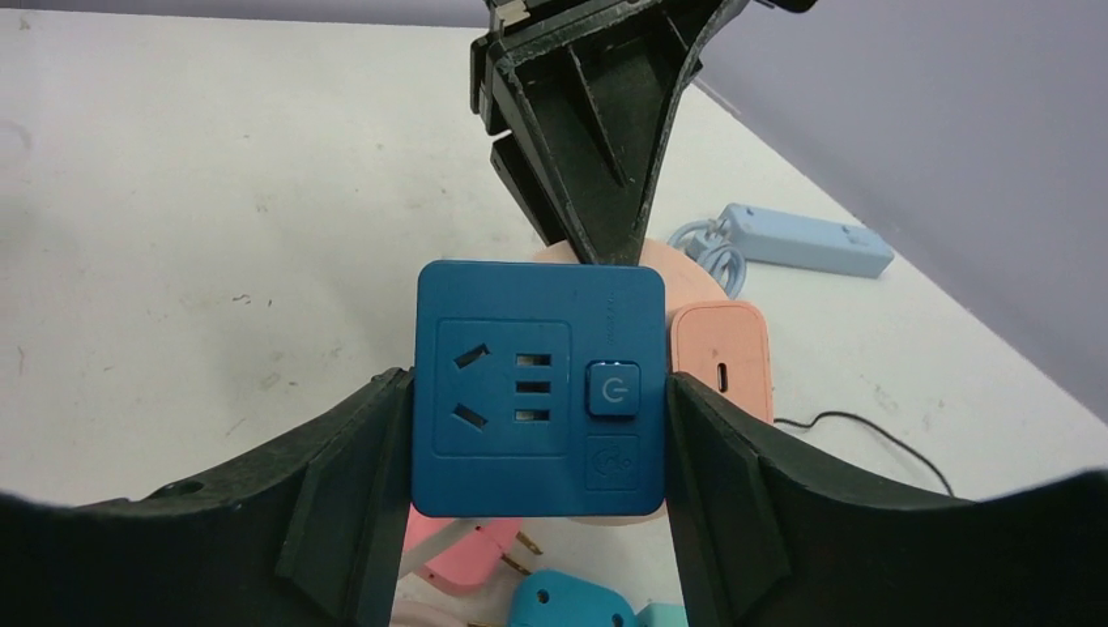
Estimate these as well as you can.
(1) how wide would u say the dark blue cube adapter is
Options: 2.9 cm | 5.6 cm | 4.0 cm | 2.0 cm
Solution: 5.6 cm
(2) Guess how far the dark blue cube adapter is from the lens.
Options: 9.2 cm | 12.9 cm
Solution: 12.9 cm
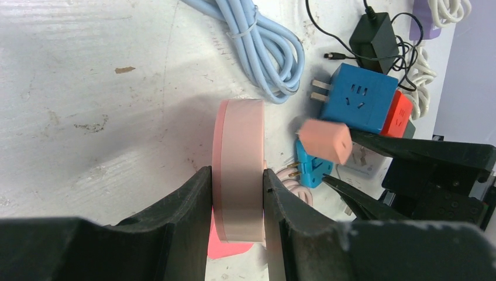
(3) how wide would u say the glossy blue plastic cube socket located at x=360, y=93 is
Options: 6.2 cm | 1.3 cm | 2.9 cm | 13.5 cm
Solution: 6.2 cm
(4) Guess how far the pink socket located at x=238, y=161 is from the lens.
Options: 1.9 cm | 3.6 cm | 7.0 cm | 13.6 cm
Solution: 13.6 cm
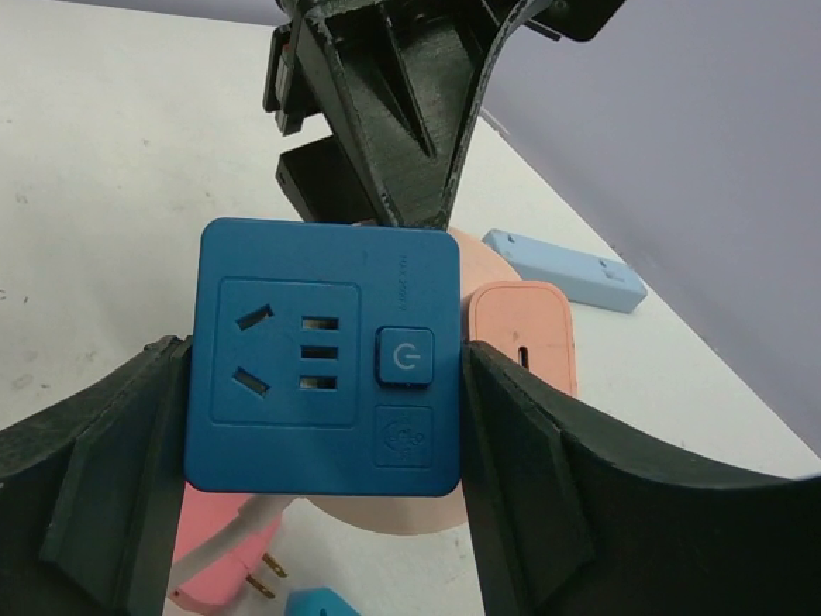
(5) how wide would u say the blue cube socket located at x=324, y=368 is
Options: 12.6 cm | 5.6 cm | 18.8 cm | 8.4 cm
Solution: 5.6 cm
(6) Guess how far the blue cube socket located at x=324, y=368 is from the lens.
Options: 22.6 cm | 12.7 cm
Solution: 12.7 cm
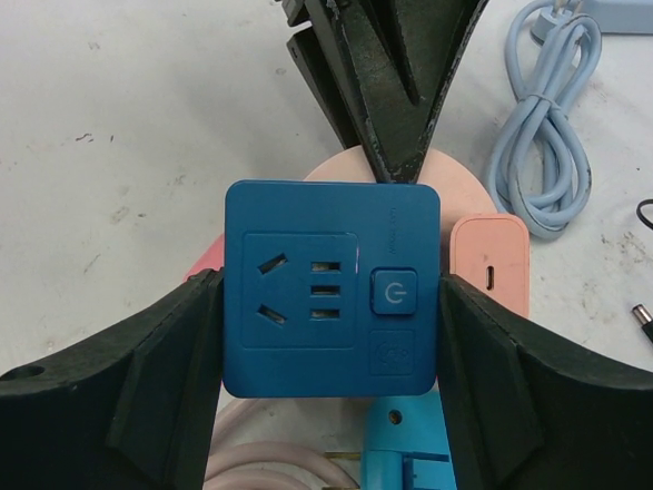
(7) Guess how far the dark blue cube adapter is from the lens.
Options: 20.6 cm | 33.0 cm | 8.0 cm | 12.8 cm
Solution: 12.8 cm
